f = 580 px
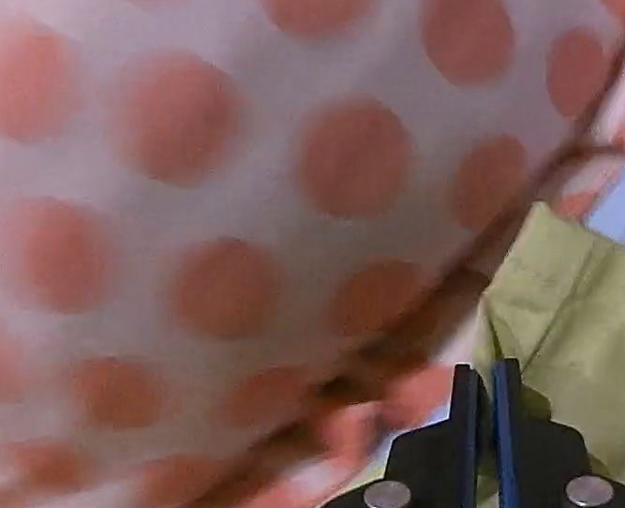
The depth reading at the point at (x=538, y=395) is 10.9 centimeters.
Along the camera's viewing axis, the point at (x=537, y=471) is 7.7 centimeters out.
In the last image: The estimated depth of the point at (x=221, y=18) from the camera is 10.8 centimeters.
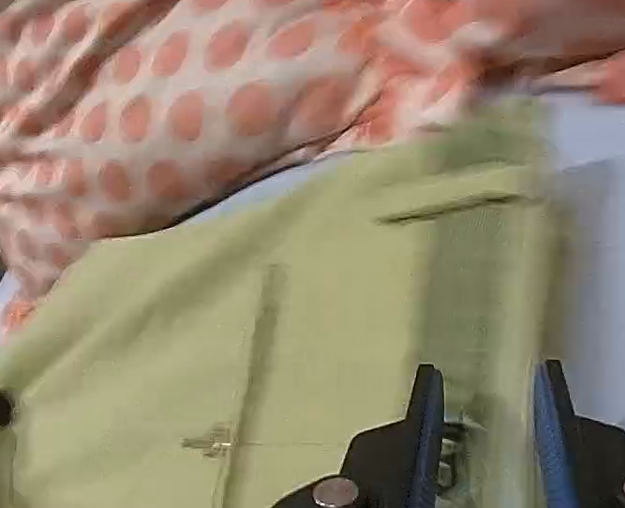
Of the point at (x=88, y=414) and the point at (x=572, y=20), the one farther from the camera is the point at (x=88, y=414).
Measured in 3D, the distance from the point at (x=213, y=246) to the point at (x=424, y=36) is 14.3 centimeters.
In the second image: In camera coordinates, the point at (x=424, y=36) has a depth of 26.8 centimeters.
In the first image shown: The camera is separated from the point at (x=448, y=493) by 7.8 centimeters.
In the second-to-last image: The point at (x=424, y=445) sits 9.0 centimeters from the camera.
